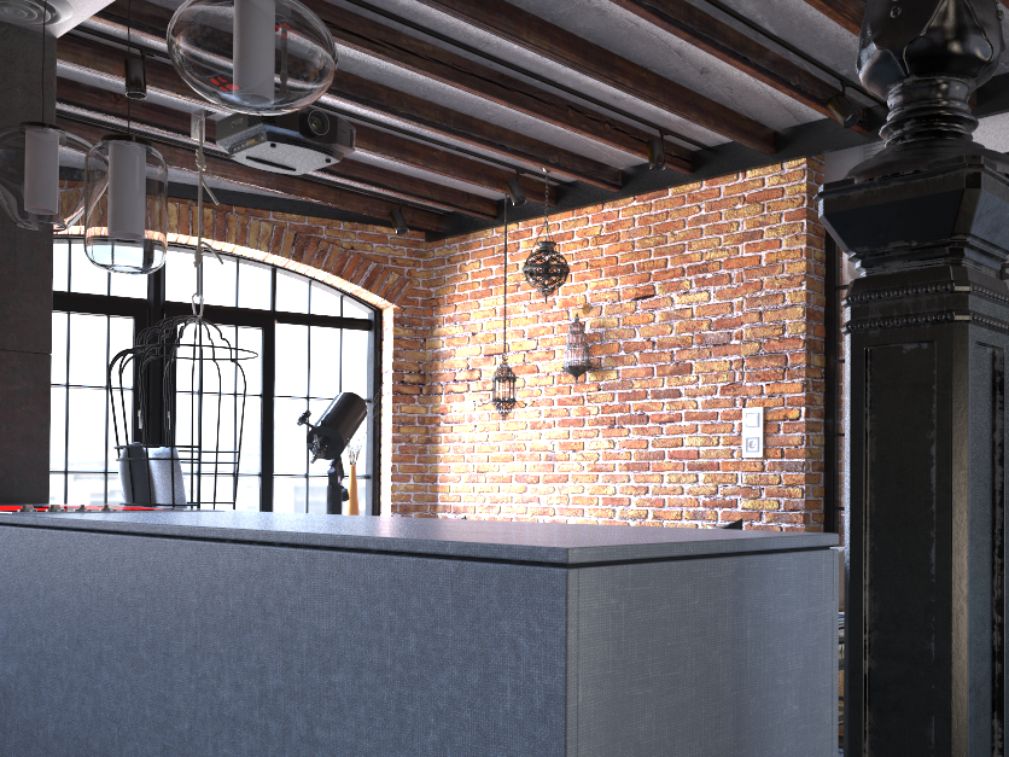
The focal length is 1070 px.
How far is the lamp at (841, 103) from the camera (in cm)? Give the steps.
Edge pixels: (833, 94), (854, 126)
Physical span ≈ 16.8 cm
Span in pixels = sqrt((854 - 833)^2 + (126 - 94)^2) = 38 px
Depth = focal length * physical span / span in pixels = 1070 * 16.8 / 38 = 473.1 cm
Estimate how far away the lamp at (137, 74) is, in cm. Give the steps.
Edge pixels: (133, 54), (136, 99)
Physical span ≈ 18.7 cm
Span in pixels = sqrt((136 - 133)^2 + (99 - 54)^2) = 45 px
Depth = focal length * physical span / span in pixels = 1070 * 18.7 / 45 = 444.6 cm
